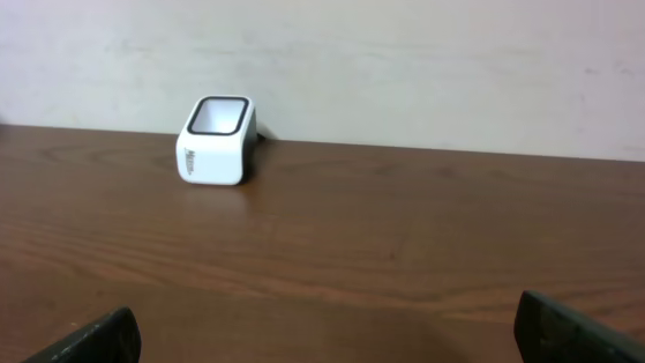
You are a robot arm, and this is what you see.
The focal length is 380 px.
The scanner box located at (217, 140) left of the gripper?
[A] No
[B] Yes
[B] Yes
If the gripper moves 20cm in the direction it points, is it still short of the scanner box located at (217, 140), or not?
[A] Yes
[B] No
[A] Yes
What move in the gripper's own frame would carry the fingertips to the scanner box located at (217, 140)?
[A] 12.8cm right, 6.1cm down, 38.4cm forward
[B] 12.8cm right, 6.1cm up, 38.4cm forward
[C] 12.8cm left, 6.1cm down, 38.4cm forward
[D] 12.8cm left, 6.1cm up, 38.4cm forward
[C] 12.8cm left, 6.1cm down, 38.4cm forward
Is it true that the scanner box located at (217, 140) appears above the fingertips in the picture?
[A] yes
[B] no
[A] yes
